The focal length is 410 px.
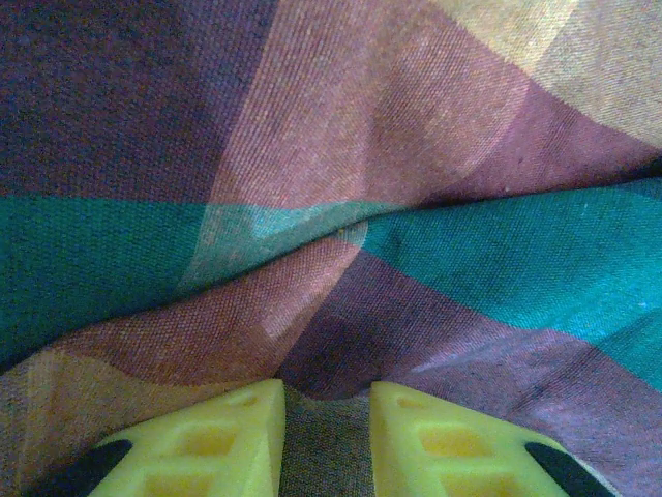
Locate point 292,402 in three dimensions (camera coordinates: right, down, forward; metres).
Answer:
(-0.007, 0.035, 0.094)

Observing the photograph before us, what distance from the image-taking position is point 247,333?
0.257 ft

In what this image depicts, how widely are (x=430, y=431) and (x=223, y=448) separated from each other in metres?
0.036

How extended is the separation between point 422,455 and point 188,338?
0.043 metres

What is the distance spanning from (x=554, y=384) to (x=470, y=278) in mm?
42

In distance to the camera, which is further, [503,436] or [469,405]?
[469,405]

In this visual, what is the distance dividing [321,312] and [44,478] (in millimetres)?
54

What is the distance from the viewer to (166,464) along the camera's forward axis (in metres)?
0.059

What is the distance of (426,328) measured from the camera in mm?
87

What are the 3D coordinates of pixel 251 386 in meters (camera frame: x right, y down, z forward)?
(-0.015, 0.029, 0.086)

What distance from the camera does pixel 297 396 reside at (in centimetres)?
9.4

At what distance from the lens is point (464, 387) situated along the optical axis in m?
0.096

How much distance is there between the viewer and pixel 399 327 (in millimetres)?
87

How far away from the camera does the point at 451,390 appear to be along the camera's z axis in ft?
0.314

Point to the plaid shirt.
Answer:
(331, 207)

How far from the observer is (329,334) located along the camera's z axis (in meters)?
0.088

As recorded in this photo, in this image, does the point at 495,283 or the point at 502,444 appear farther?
the point at 495,283

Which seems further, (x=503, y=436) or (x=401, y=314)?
(x=401, y=314)
